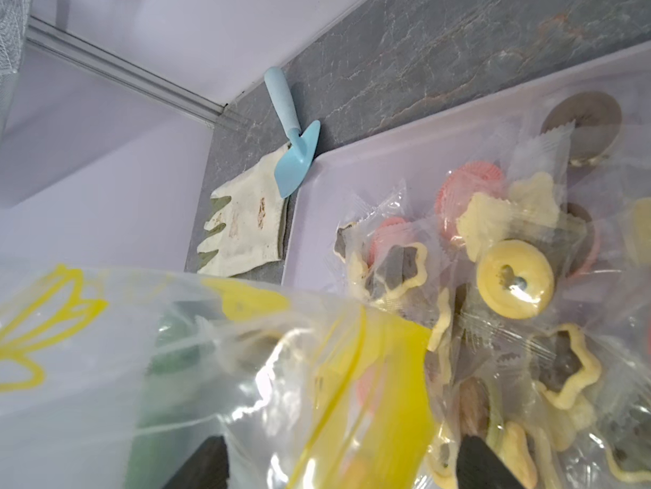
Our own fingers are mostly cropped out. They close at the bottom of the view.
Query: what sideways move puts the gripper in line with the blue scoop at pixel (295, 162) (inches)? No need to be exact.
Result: Left: 2 inches
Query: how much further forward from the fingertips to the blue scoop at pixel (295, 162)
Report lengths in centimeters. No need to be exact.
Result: 31 centimeters
